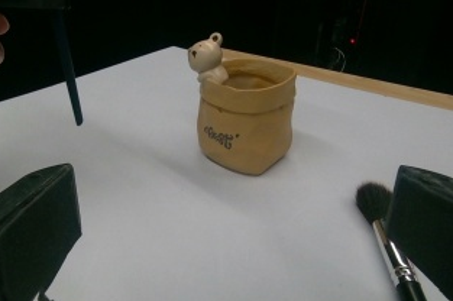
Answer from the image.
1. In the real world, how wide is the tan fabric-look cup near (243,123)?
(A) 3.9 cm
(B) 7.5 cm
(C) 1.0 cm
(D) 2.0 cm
(B)
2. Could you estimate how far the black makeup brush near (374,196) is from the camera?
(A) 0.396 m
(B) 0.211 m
(B)
